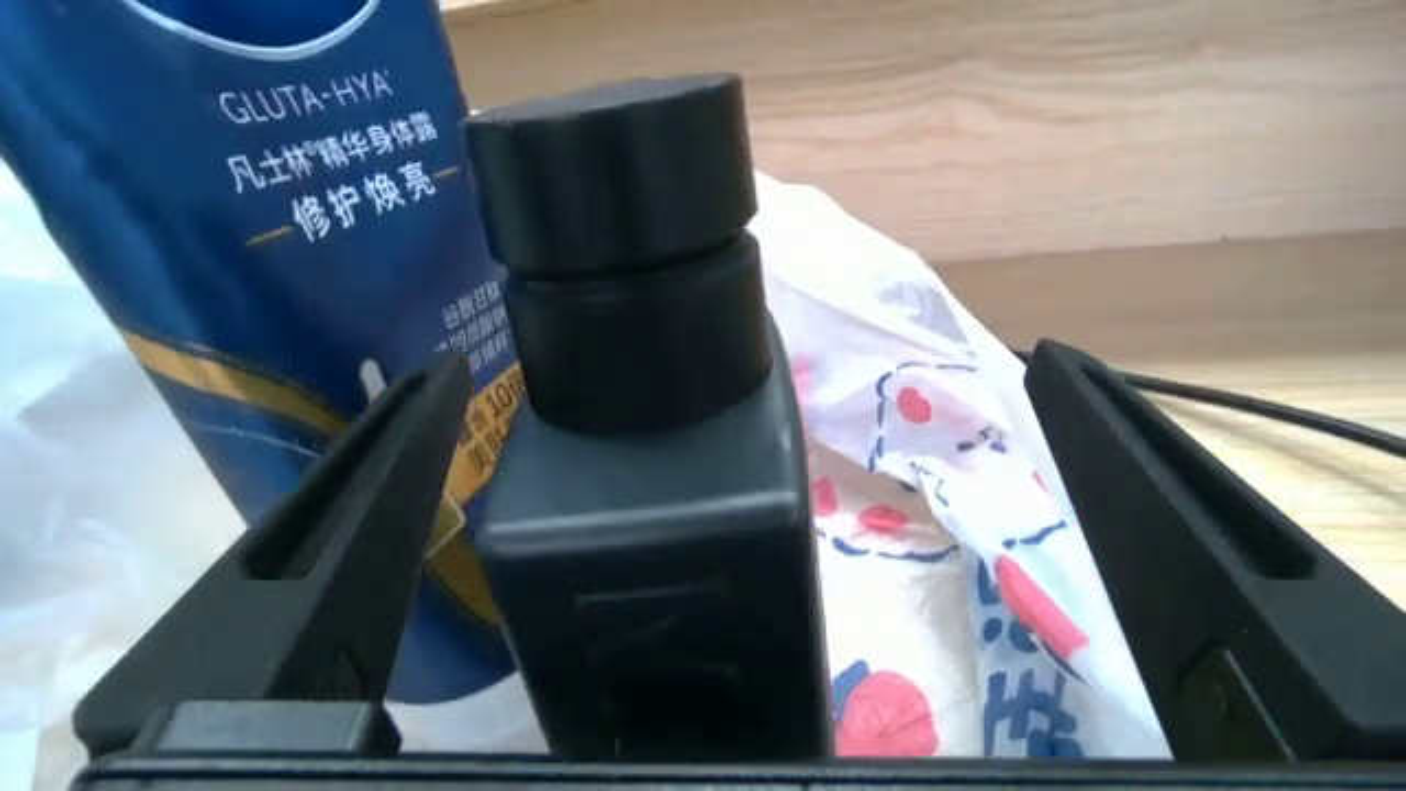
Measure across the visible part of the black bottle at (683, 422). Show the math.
Real span ≈ 3.4 cm
Opposite edges: (509, 440), (795, 412)
Span in the image = √((795 − 509)² + (440 − 412)²) = 287 px
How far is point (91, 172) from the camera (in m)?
0.09
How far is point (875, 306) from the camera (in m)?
0.22
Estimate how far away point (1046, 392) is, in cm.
11.7
